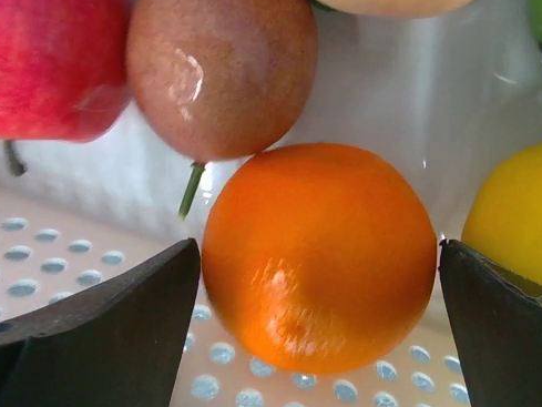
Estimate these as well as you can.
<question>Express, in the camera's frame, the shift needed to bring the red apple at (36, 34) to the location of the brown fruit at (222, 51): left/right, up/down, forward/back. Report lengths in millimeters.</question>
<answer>Right 48 mm, then down 3 mm, then forward 6 mm.</answer>
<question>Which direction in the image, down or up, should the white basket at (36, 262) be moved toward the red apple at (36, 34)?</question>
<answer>Up.</answer>
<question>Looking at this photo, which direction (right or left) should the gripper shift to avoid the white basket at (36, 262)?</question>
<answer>Right.</answer>
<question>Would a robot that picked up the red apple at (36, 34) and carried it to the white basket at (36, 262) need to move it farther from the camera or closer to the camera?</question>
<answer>Farther.</answer>
